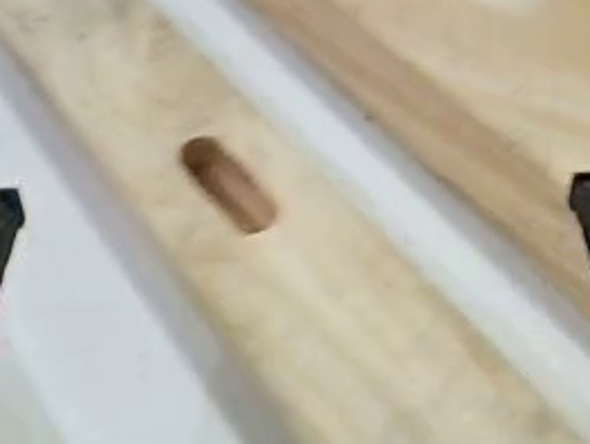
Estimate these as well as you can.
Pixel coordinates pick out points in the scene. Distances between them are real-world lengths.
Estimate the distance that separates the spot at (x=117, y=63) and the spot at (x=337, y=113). 6.3 cm
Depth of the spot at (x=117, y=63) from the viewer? 18.3 cm
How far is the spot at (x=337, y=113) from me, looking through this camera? 19.1 cm
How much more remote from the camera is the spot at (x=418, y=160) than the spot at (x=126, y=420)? 4.1 cm
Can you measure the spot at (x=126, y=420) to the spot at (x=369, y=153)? 9.0 cm
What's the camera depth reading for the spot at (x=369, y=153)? 18.2 cm
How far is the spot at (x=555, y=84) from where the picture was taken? 17.0 cm
